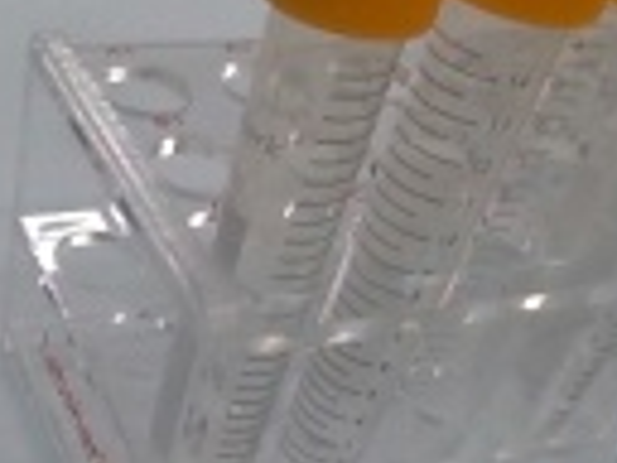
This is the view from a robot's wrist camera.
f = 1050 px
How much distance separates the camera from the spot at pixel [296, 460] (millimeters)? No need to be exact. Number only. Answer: 176
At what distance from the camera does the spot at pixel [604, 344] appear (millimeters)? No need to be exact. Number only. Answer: 195
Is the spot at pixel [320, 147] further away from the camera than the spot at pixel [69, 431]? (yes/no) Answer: no
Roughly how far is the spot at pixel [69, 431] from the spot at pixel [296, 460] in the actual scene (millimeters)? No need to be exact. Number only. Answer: 48
